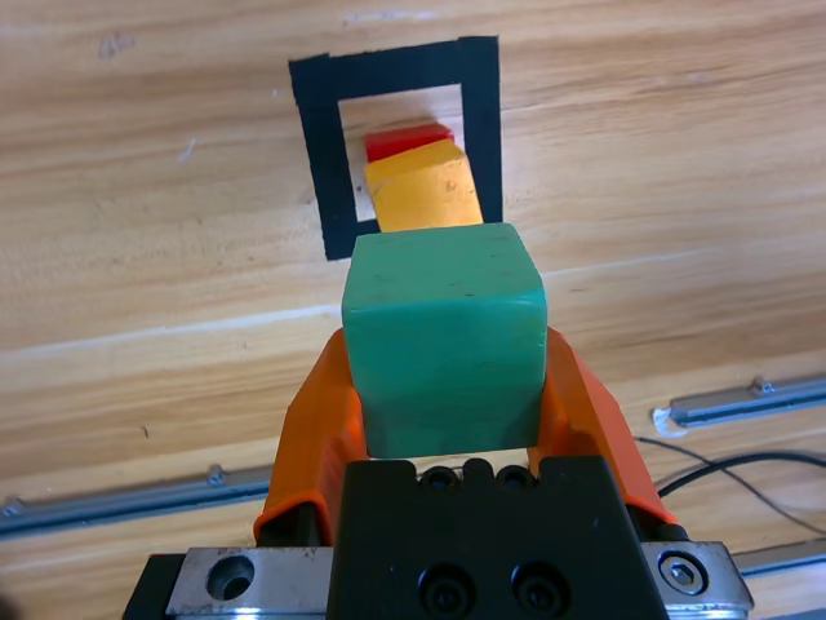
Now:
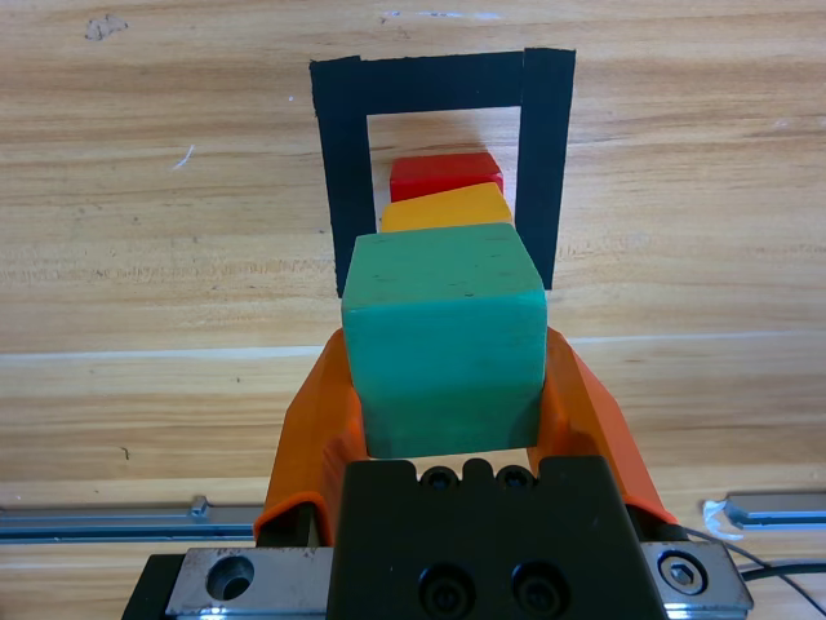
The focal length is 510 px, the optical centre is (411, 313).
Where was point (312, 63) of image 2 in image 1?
[291, 63]
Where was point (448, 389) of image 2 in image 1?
moved
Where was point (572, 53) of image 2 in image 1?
[495, 38]
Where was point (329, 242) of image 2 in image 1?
[315, 212]
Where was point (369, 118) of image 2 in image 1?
[340, 103]
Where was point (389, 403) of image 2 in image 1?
moved
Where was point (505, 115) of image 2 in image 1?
[449, 91]
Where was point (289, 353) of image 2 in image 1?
[289, 316]
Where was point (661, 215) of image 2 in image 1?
[582, 162]
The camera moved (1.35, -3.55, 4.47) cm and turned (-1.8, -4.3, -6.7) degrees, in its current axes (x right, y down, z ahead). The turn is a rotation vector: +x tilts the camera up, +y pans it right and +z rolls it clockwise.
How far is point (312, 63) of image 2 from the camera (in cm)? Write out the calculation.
Same point in image 1: (291, 63)
Lens distortion: small
With the camera's turn undone = (291, 63) rotated by (1.8, 4.3, 6.7) degrees = (360, 36)
Disparity in x = 360 - 312 = 48 px
Pixels from centre = 360 - 411 = -51 px
Depth = (focal length * move right - pixels from centre * move ahead) / disparity = (510 * 1.35 - (-51) * 4.47) / 48 = (688.5 - (-227.97)) / 48 = 916.47 / 48 = 19.1 cm
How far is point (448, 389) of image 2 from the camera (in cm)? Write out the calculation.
Same point in image 1: it moved, so can't triangulate
Depth by eye: about 11.6 cm
